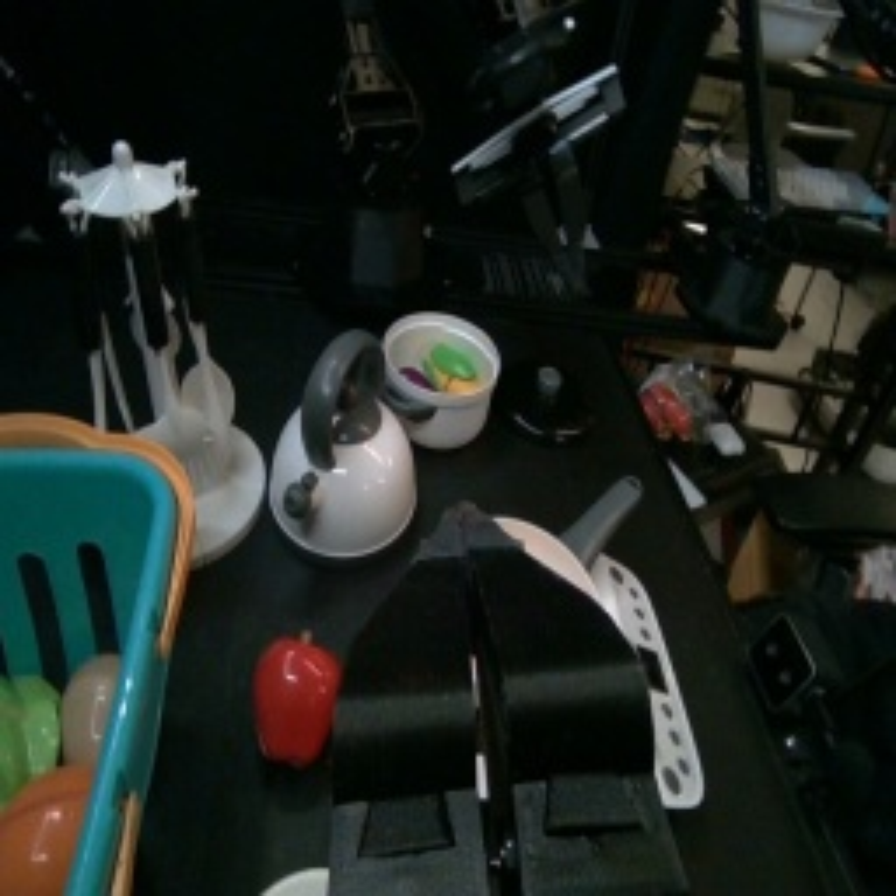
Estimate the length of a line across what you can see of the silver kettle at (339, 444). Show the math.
Actual span: about 9.8 cm
Edge pixels: (278, 444), (407, 444)
Apparent span = 407 - 278 = 129 px
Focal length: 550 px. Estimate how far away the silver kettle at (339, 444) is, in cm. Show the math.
Distance from the camera = focal length * actual span / apparent span = 550 * 9.8 / 129 = 41.8 cm
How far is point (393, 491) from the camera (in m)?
0.417
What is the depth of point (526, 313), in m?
0.696
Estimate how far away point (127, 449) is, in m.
0.287
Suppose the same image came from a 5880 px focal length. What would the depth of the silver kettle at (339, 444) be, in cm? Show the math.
Distance from the camera = focal length * actual span / apparent span = 5880 * 9.8 / 129 = 446.7 cm
